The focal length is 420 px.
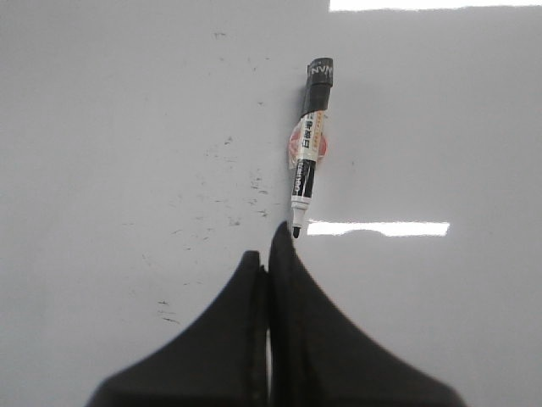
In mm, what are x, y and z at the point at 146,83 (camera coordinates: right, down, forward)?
(-104, -85, 347)

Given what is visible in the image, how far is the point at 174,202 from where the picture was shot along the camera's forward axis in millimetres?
332

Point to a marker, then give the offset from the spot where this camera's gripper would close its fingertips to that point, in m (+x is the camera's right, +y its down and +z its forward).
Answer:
[307,143], offset (0.027, -0.065, 0.195)

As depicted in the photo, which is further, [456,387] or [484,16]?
[484,16]

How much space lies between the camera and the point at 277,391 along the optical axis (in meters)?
0.100

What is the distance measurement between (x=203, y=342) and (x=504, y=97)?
1.141 ft

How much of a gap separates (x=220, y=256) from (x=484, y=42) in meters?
0.275

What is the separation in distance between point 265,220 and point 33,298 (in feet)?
0.614

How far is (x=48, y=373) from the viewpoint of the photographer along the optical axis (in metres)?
0.313

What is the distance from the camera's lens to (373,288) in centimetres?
31.6

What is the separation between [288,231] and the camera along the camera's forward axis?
325 mm

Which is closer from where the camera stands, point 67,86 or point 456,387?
point 456,387

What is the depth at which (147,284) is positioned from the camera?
1.055ft

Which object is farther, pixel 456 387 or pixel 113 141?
pixel 113 141

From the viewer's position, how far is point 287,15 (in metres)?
0.352

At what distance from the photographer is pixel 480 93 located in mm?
339

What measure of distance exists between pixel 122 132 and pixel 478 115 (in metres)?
0.288

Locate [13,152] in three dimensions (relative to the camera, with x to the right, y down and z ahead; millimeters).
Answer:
(-209, -28, 342)
